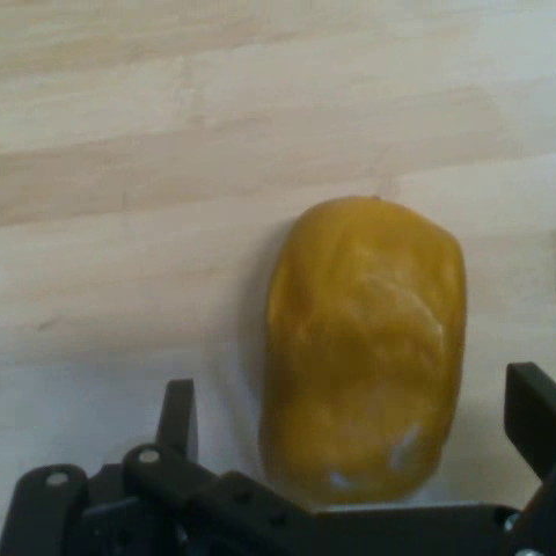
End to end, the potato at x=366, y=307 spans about 0.082 metres.
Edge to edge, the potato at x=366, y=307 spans 0.051 metres.
